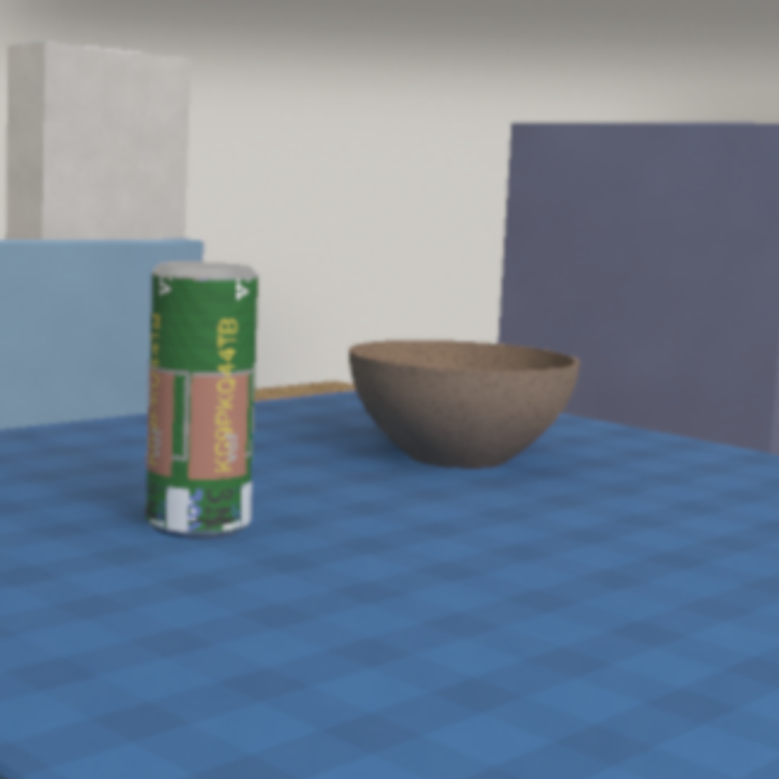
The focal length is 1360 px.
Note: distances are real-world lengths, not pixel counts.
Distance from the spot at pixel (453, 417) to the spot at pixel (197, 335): 22.4 centimeters
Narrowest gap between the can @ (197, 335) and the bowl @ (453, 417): 15.1 centimeters
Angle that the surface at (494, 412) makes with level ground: 66 deg
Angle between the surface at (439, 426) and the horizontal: 56 deg
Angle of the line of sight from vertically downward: 81 deg
